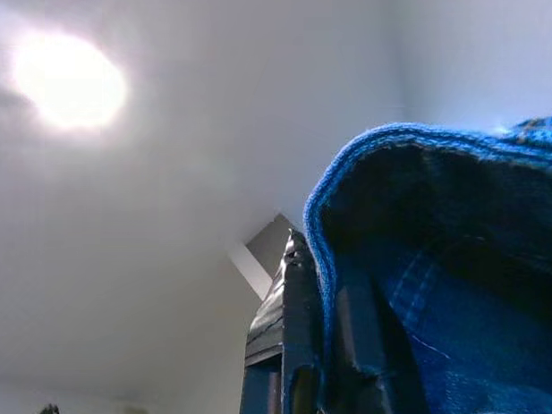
In this image, the depth of pixel (335,344) is roughly 68 mm.
Between pixel (335,344) and pixel (326,386), the distance is 8 mm.
The 3D distance between pixel (342,338) and pixel (267,335) comes to 18 mm.
Pixel (330,358) appears at a camera distance of 68 mm.
The depth of pixel (342,338) is 67 mm.
